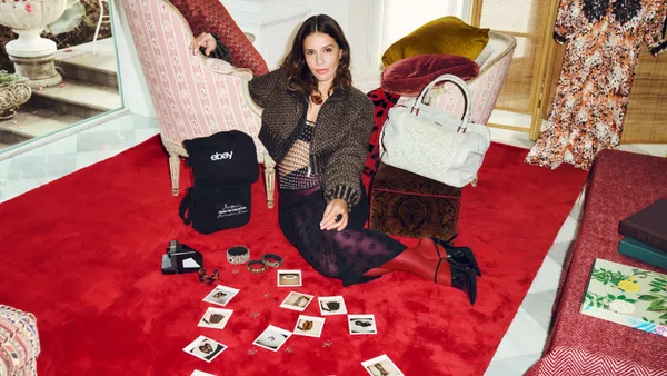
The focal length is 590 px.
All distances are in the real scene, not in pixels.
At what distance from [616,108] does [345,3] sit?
2569mm

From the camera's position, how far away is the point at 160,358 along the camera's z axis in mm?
2289

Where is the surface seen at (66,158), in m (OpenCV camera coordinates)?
(-1.83, -0.20, 4.04)

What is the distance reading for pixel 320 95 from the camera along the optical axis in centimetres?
272

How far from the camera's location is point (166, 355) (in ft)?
7.56

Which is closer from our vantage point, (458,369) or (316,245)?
(458,369)

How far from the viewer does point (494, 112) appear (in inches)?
194

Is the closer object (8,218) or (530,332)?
(530,332)

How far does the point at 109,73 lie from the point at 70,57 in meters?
0.34

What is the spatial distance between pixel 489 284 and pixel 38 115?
348 cm

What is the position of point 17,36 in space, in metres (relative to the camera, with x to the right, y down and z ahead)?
(-2.22, -1.07, 4.14)

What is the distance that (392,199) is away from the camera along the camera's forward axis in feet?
9.64

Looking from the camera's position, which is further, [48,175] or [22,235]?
[48,175]

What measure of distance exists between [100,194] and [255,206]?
3.11ft

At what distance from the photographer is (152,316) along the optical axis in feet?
8.27

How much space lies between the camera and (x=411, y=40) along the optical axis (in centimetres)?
374

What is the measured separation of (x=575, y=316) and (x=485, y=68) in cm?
206

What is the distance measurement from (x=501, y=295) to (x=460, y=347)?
0.44 m

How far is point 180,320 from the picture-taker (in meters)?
2.50

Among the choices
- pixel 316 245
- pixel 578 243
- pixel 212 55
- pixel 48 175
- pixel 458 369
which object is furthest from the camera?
pixel 48 175

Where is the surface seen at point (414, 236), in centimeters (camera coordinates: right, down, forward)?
(41, 25, 302)

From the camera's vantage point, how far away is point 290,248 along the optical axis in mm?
3045

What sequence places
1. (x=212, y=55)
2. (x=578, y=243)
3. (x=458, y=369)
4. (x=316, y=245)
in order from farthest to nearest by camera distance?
(x=212, y=55)
(x=316, y=245)
(x=458, y=369)
(x=578, y=243)
